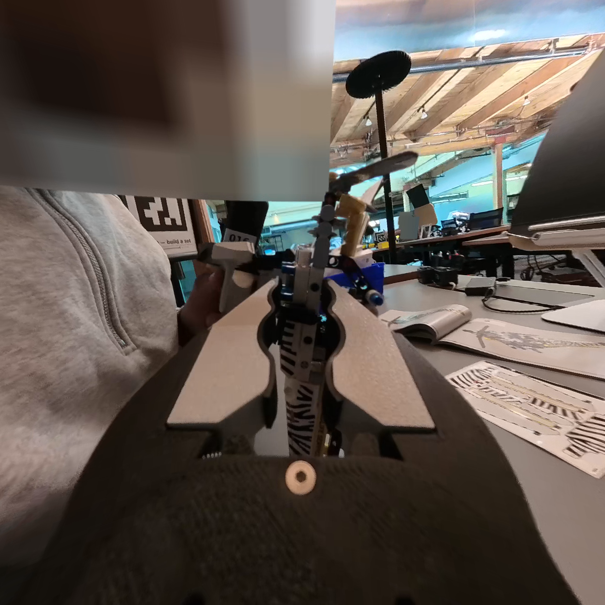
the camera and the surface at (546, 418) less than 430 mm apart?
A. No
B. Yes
B.
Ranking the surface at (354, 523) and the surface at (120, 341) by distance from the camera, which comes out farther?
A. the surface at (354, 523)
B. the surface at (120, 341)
B.
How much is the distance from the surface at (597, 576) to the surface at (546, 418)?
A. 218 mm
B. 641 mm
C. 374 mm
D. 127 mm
D.
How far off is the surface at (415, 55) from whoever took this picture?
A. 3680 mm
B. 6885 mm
A.
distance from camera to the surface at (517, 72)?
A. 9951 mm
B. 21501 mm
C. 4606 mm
C.
